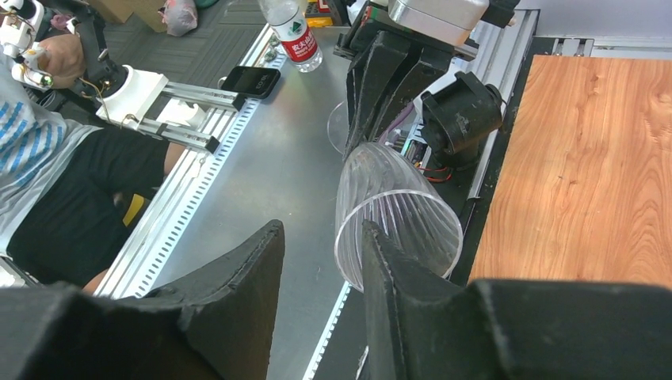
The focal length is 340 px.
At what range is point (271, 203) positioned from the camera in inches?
23.55

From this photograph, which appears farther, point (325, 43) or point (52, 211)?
point (52, 211)

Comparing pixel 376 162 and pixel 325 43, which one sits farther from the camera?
pixel 325 43

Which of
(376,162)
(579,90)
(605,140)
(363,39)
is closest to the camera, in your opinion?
(376,162)

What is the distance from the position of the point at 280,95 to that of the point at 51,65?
49.4cm

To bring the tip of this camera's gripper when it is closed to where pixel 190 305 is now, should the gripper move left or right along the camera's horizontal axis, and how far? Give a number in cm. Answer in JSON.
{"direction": "left", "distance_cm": 1.8}

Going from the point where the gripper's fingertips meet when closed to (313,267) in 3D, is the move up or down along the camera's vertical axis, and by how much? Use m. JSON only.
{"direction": "down", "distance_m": 0.103}

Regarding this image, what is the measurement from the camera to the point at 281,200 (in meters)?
0.59

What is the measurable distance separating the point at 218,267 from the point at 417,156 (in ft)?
1.58

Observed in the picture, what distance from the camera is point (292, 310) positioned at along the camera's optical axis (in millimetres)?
497

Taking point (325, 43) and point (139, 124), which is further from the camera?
point (139, 124)

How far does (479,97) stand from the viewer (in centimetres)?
38.3

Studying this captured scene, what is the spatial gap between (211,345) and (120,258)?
732 millimetres

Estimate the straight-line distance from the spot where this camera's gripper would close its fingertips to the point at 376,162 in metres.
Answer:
0.06

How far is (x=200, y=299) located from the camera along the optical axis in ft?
0.22

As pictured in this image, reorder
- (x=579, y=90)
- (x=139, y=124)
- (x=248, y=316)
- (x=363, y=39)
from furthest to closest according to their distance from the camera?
(x=139, y=124), (x=579, y=90), (x=363, y=39), (x=248, y=316)

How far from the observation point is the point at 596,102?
476 mm

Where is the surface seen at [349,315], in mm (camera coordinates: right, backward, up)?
(24, -464, -174)

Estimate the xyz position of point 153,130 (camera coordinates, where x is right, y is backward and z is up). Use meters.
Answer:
(-0.413, -0.779, 0.134)

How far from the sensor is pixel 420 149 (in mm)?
542

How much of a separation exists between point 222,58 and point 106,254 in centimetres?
183.0

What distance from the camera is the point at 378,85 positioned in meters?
0.24

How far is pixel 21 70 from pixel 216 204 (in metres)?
0.51

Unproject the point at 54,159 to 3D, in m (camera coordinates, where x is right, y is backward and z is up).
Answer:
(-0.744, -0.899, 0.076)

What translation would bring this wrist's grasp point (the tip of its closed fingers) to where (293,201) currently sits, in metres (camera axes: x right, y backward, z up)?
(-0.061, -0.435, -0.005)

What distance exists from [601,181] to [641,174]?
42mm

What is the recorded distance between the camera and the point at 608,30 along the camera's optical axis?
54.9 cm
